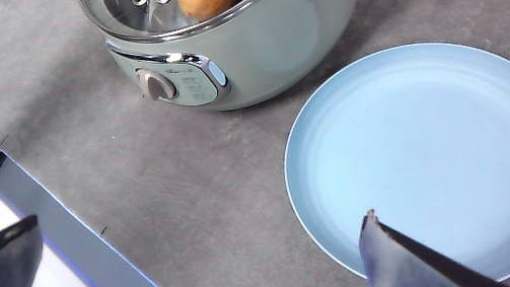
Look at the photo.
> If the goal is to get the plate at (x=418, y=152) farther from the photo's vertical midline, should I tap its right or left side?
Left.
> Is the plate at (x=418, y=152) more or less of a hazard to an arm working on the right side of the view than to one on the left?
More.
> Would you disagree or agree with calling it a mistake to say the steamer is left of the gripper from the camera's view?
Agree.
